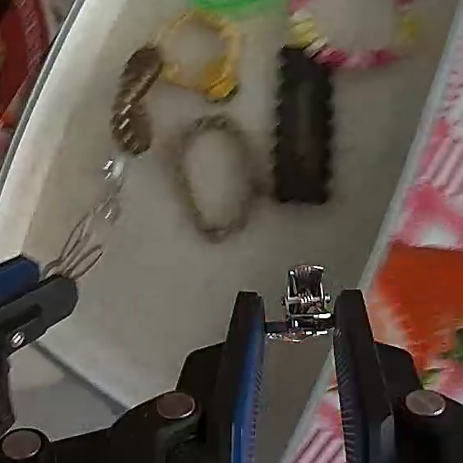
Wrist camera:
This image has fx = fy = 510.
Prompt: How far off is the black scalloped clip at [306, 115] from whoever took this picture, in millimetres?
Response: The camera is 236 mm from the black scalloped clip at [306, 115].

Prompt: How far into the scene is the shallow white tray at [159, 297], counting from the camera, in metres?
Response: Roughly 0.248 m.

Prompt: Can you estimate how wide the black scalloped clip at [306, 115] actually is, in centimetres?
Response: Best guess: 2.7 cm.

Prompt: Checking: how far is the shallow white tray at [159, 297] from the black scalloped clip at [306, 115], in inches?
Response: Just about 4.6 in.

